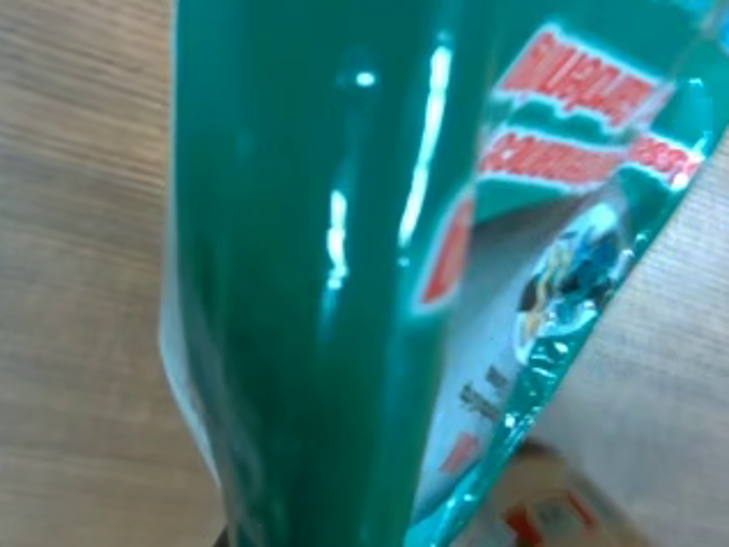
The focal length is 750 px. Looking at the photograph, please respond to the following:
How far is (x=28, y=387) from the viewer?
0.196 meters

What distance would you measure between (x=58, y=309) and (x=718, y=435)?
9.24 inches

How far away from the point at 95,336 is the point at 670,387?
7.59 inches

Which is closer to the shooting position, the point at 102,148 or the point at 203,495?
the point at 102,148

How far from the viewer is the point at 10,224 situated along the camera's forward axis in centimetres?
18.0

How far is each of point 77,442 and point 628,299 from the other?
17.5 centimetres

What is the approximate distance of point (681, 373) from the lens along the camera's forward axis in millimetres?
266

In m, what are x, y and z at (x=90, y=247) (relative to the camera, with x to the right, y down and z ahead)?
(-0.071, -0.007, 0.188)

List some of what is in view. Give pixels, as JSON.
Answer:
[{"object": "pouch", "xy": [332, 256]}]

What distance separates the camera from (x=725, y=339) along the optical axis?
26.6 cm

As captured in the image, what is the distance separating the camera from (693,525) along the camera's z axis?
11.68 inches

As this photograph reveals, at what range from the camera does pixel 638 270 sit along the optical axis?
243 millimetres

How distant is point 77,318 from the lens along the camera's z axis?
19.4cm

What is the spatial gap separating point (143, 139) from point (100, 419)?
0.081 metres

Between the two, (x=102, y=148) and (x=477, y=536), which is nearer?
(x=102, y=148)

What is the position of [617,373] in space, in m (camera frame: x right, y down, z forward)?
(0.084, 0.034, 0.256)

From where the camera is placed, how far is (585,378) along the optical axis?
253 millimetres
